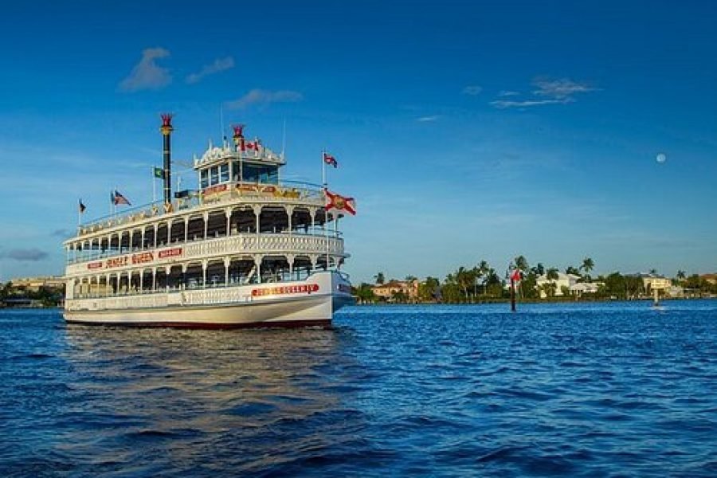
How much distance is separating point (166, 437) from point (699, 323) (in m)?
53.2

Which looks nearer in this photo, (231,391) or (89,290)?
(231,391)

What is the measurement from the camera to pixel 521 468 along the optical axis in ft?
31.4

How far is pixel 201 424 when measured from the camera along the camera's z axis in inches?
501

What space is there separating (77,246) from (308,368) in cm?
4465

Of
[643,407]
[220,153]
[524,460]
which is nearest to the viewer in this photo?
[524,460]

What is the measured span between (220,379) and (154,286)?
99.9 feet

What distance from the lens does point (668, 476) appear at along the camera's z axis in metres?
9.09

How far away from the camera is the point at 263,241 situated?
3994 centimetres

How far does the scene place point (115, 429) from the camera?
12281 millimetres

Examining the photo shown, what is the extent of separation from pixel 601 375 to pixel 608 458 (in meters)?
10.7

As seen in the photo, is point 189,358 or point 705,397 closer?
point 705,397

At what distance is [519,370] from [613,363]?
414 centimetres

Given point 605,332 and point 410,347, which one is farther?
point 605,332

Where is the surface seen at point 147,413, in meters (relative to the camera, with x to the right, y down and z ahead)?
(-3.91, 3.23, 13.91)

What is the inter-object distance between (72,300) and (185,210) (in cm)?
2179

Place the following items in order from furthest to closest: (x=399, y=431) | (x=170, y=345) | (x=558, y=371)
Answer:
(x=170, y=345) → (x=558, y=371) → (x=399, y=431)

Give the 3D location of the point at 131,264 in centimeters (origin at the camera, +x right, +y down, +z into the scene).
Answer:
(-1539, 176, 5084)

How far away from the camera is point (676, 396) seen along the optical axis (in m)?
15.9

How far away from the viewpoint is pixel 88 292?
58500 millimetres

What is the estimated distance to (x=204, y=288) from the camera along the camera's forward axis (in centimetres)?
4269

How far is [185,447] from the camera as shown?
1090cm

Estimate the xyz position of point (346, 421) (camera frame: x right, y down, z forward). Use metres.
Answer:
(-0.21, 3.14, 12.91)
